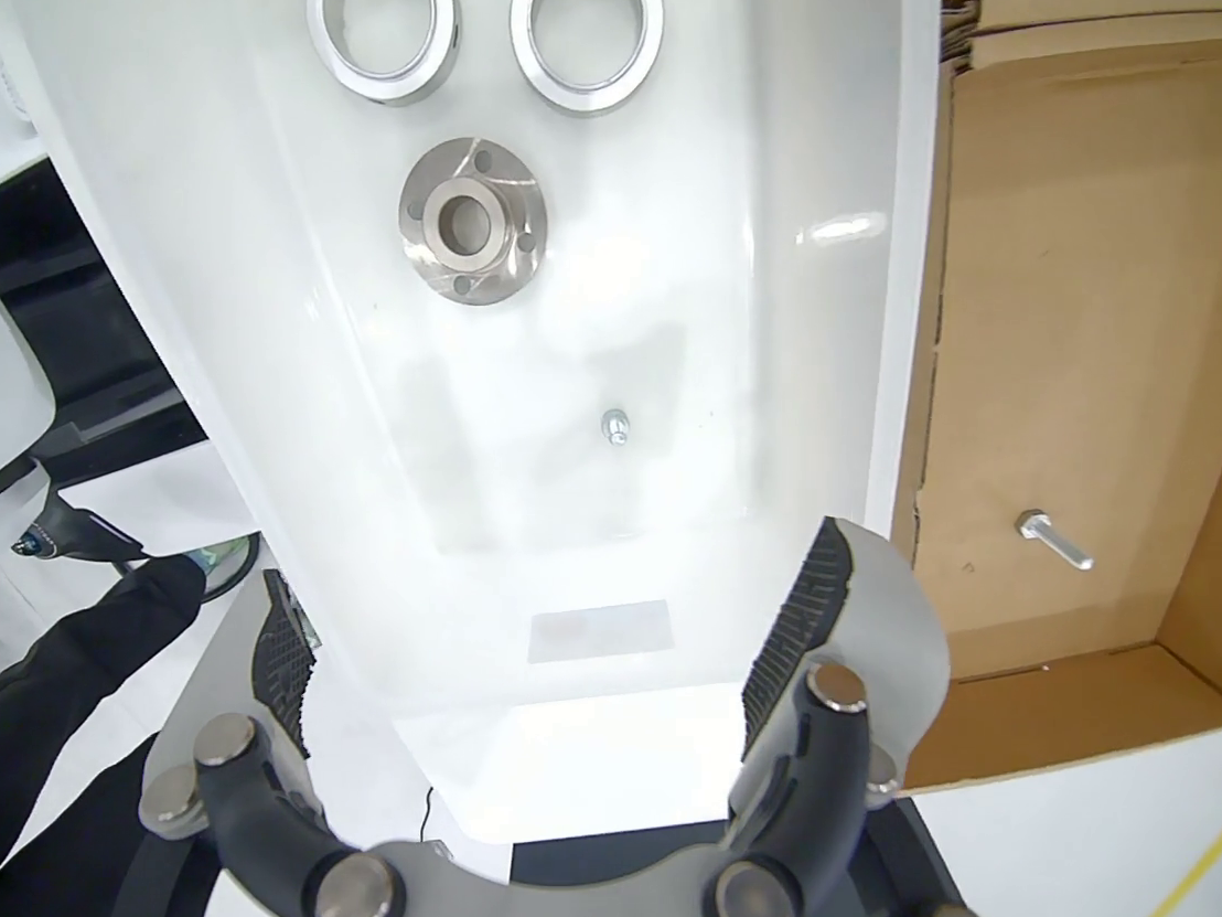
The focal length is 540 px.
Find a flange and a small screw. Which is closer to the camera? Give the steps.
Flange: pixel (497, 259), depth ≈ 19.3 cm
Small screw: pixel (618, 424), depth ≈ 23.9 cm
Depths: 19.3 < 23.9
Closer: flange
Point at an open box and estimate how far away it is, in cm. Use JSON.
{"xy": [1039, 309], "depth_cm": 20.9}
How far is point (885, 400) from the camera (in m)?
0.139
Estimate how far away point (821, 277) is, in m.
0.204
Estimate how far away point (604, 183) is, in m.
0.193
